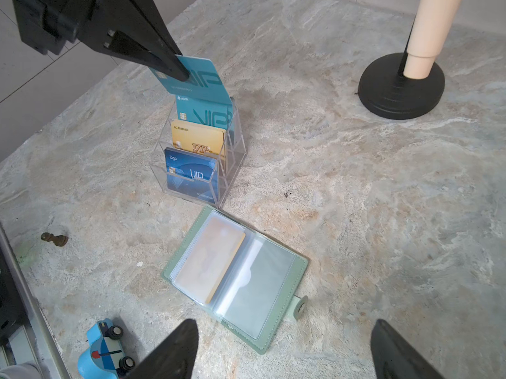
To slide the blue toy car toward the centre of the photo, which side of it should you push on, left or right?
left

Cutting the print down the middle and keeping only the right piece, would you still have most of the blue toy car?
no

